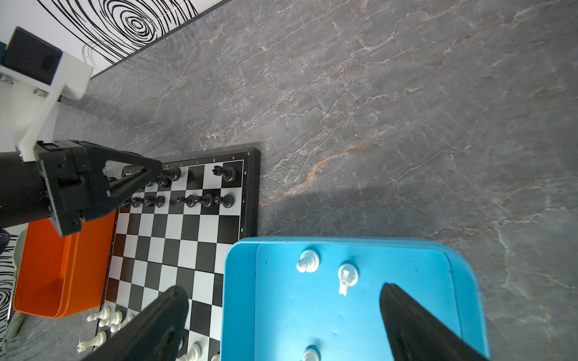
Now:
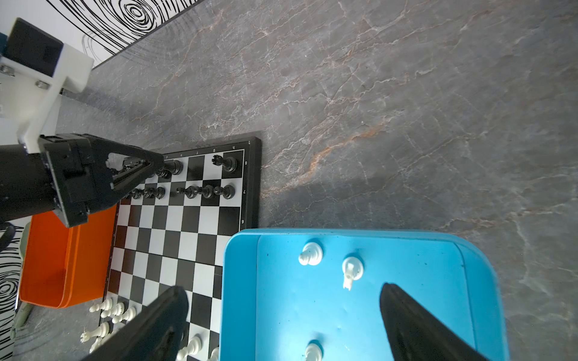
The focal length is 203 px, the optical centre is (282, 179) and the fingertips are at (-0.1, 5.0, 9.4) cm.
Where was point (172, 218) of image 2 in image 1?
[171, 226]
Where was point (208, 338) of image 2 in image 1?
[207, 346]
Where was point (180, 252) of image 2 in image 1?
[180, 260]
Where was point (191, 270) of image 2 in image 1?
[191, 278]
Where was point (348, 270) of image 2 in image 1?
[343, 276]
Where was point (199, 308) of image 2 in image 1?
[198, 316]
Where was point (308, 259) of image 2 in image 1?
[305, 266]
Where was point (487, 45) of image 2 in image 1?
[469, 67]
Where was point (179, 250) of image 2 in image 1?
[179, 258]
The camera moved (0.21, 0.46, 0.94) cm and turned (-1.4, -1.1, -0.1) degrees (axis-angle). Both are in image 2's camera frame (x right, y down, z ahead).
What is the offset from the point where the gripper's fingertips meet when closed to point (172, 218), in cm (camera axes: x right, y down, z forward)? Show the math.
Match in image 1: (171, 226)
Lens distortion: small
Without the rotation = (171, 226) rotated by (1.4, 1.1, 0.1) degrees = (177, 220)
Parallax in x = 177 - 172 = 5 px, too small to triangulate
Estimated depth: about 27.8 cm
Right of the camera: about -15.1 cm
Down from the camera: about 5.0 cm
Offset = (right, down, depth) - fingertips = (-15.1, 5.0, 27.8) - (-0.1, 5.0, 9.4) = (-15.0, 0.0, 18.4) cm
If I closed now, would that point be between the fingertips? no
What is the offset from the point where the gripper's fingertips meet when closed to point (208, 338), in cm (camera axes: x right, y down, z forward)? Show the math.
Match in image 1: (207, 346)
Lens distortion: small
Without the rotation = (207, 346) rotated by (1.4, 1.1, 0.1) degrees = (213, 337)
Parallax in x = 213 - 208 = 5 px, too small to triangulate
Estimated depth: about 22.2 cm
Right of the camera: about -8.2 cm
Down from the camera: about 16.4 cm
Offset = (right, down, depth) - fingertips = (-8.2, 16.4, 22.2) - (-0.1, 5.0, 9.4) = (-8.1, 11.4, 12.8) cm
If I closed now, would that point be between the fingertips? no
